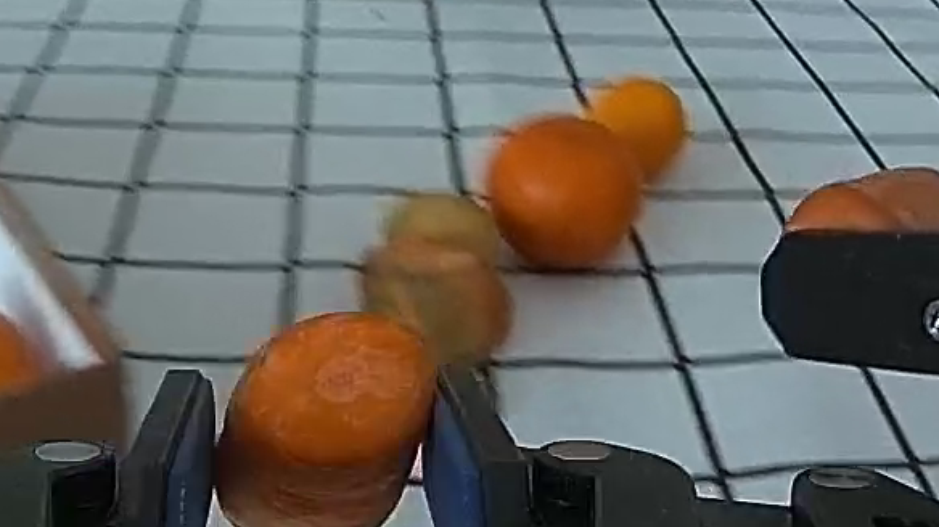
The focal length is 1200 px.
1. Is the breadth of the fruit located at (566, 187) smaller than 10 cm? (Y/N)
Y.
